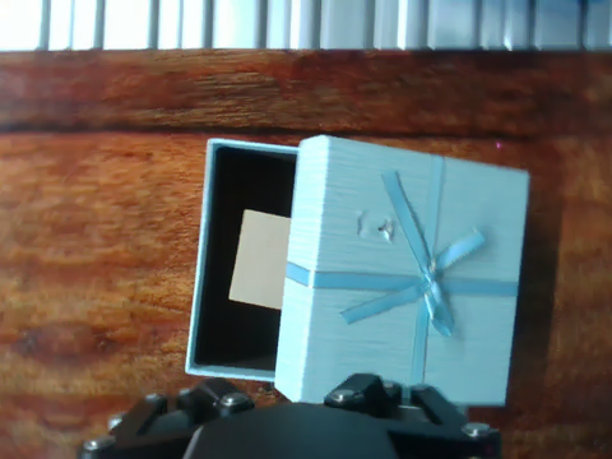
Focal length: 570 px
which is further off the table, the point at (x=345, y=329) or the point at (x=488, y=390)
point at (x=345, y=329)

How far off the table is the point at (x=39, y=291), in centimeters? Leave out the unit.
0.0

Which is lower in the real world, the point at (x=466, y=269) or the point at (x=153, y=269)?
point at (x=153, y=269)

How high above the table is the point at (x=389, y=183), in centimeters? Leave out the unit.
8.9

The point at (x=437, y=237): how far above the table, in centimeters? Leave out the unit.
7.5

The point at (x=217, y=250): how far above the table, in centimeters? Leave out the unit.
5.7

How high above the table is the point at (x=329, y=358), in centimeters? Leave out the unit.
10.0

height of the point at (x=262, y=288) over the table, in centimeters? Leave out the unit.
6.5

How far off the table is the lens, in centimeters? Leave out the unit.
42.5

